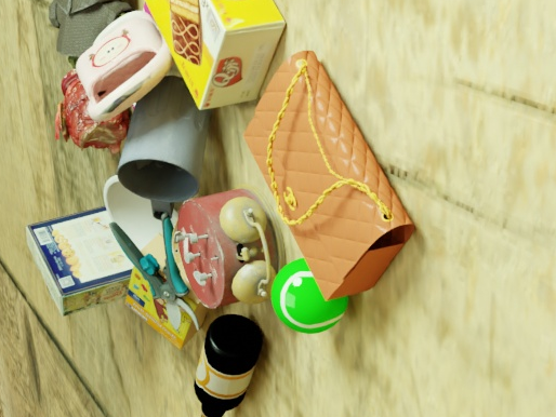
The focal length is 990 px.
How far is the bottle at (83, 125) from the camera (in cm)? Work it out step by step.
Opposite edges: (73, 69), (59, 140)
Real size parallel to the image plane: about 9.3 cm
Apparent size = sqrt((73 - 59)^2 + (140 - 69)^2) = 72 px
Distance = focal length * real size / apparent size = 990 * 9.3 / 72 = 127.9 cm
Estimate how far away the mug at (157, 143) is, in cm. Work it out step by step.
Opposite edges: (174, 76), (155, 210)
Real size parallel to the image plane: about 14.0 cm
Apparent size = sqrt((174 - 155)^2 + (210 - 76)^2) = 135 px
Distance = focal length * real size / apparent size = 990 * 14.0 / 135 = 102.7 cm
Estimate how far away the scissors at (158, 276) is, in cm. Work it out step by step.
Opposite edges: (111, 222), (180, 327)
Real size parallel to the image plane: about 13.4 cm
Apparent size = sqrt((180 - 111)^2 + (327 - 222)^2) = 126 px
Distance = focal length * real size / apparent size = 990 * 13.4 / 126 = 105.3 cm
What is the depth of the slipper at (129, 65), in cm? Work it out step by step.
Opposite edges: (86, 111), (168, 46)
Real size parallel to the image plane: about 10.8 cm
Apparent size = sqrt((168 - 86)^2 + (111 - 46)^2) = 105 px
Distance = focal length * real size / apparent size = 990 * 10.8 / 105 = 101.8 cm
